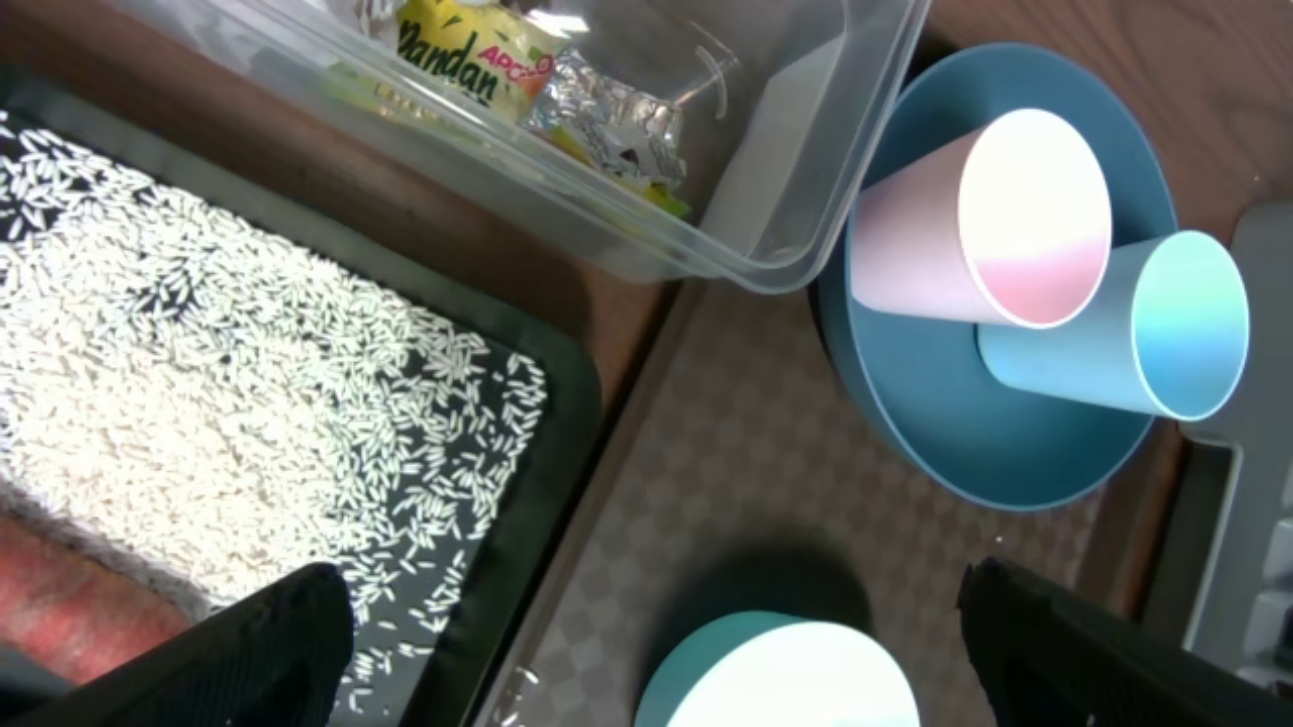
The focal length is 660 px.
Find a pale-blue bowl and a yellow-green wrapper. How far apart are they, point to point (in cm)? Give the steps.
Pale-blue bowl: pixel (786, 683), depth ~ 24.4 cm
Yellow-green wrapper: pixel (475, 73), depth ~ 23.4 cm
Offset in the image plane ~ 25.1 cm
Depth offset = 24.4 - 23.4 = 1.0 cm
Distance = sqrt(offset in the image plane**2 + depth offset**2) = sqrt(25.1**2 + 1.0**2) = 25.1 cm
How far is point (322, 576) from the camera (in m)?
0.09
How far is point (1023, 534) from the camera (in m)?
0.35
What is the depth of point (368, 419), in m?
0.23
